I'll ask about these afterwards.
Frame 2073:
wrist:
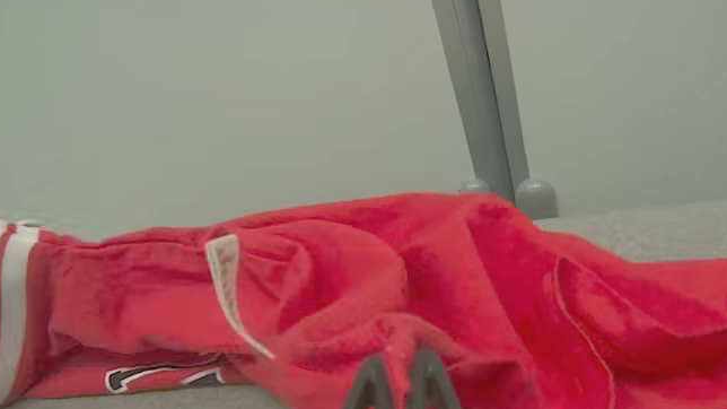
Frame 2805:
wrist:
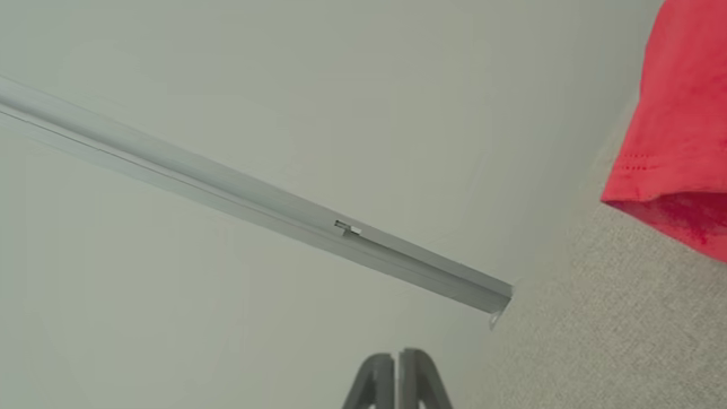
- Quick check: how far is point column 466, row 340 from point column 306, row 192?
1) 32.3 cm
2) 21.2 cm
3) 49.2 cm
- 1
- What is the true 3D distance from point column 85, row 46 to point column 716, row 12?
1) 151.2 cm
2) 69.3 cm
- 2
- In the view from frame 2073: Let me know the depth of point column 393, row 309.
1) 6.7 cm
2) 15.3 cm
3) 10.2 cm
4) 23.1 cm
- 2
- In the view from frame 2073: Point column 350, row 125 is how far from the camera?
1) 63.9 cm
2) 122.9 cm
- 1
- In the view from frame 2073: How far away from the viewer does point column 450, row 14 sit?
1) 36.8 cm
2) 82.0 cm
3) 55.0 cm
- 3
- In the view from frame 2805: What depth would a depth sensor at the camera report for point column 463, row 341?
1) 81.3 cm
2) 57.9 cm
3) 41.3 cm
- 1
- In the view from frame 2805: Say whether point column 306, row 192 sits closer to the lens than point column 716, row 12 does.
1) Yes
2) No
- 2
